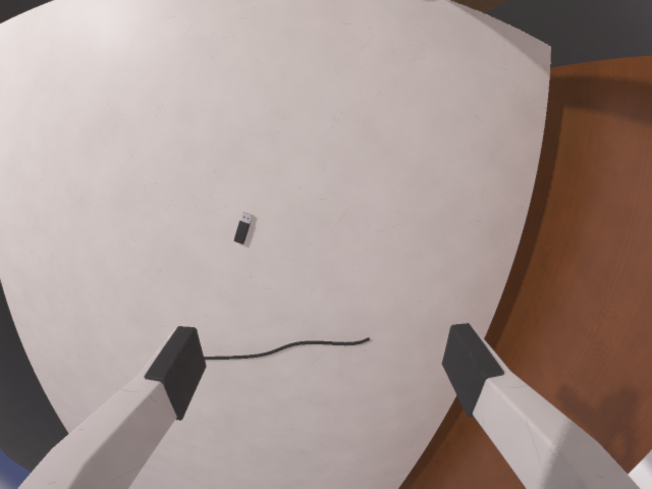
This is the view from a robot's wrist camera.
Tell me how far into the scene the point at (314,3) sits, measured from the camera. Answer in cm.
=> ~29.7 centimetres.
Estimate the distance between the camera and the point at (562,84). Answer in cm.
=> ~38.9 centimetres.
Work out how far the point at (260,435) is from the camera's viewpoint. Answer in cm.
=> ~53.8 centimetres.
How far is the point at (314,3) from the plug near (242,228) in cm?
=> ~30.5 centimetres.
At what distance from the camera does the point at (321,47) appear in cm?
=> ~31.9 centimetres.
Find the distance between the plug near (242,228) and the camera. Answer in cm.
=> ~38.3 centimetres.
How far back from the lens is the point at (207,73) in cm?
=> ~31.9 centimetres.
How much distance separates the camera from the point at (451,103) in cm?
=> ~35.0 centimetres.
